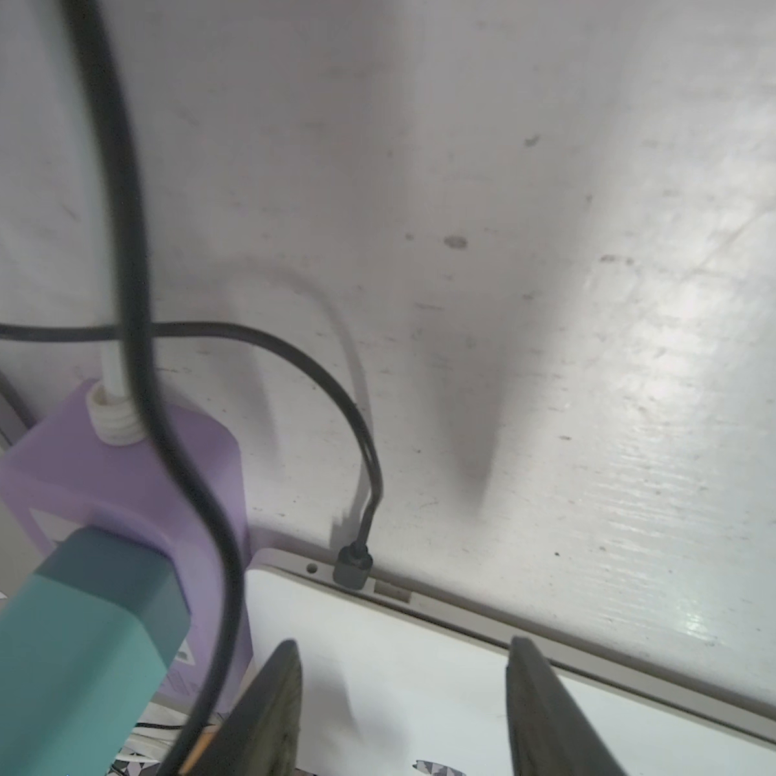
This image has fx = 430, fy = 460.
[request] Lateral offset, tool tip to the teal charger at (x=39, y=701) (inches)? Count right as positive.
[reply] -2.5
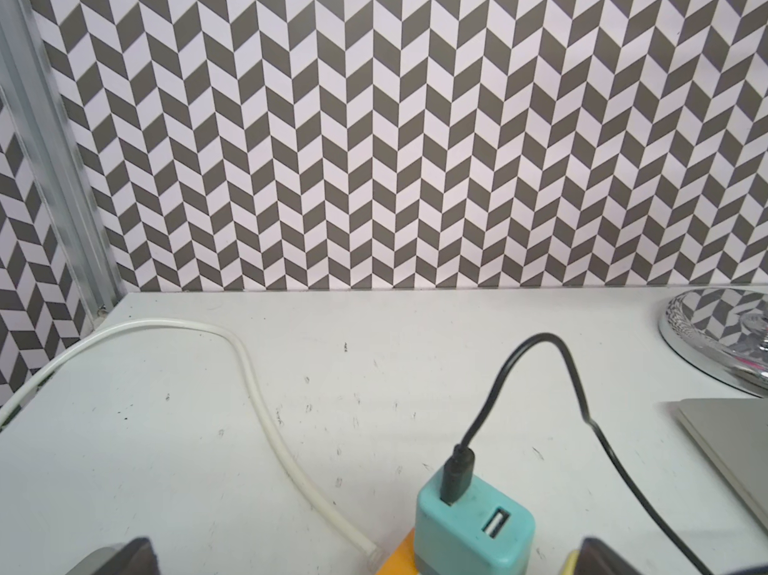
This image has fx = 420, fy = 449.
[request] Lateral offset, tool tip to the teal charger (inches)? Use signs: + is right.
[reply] +1.9
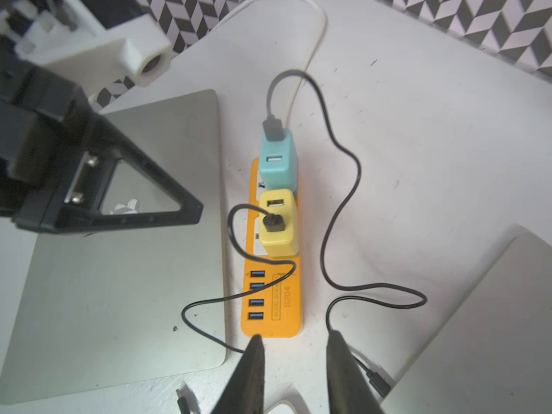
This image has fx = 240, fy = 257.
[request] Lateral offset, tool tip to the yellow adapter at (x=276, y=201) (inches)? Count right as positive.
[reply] +0.1
